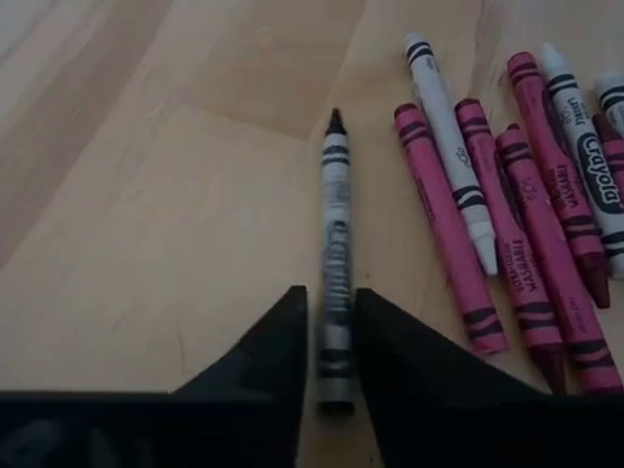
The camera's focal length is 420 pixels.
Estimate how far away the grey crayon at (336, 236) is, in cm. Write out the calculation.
Actual size ≈ 7.8 cm
Edges: (336, 108), (336, 415)
Apparent size = 415 - 108 = 307 px
Depth = focal length · actual size / apparent size = 420 · 7.8 / 307 = 10.7 cm
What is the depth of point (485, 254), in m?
0.097
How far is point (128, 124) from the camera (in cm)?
11.3
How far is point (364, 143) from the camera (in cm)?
11.3
